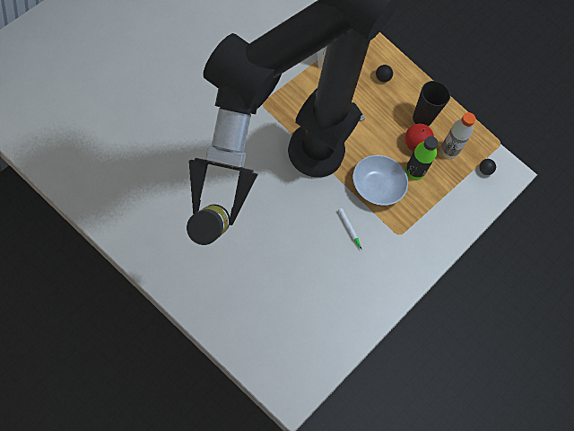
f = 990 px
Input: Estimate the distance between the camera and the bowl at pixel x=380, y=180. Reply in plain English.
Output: The distance between the lens and the bowl at pixel x=380, y=180 is 7.6 feet.
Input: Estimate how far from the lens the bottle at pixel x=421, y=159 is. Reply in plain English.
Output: From the viewpoint of this photo, the bottle at pixel x=421, y=159 is 7.4 feet away.
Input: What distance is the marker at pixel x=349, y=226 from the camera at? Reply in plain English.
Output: Relative to the camera, the marker at pixel x=349, y=226 sits at a depth of 7.4 feet.
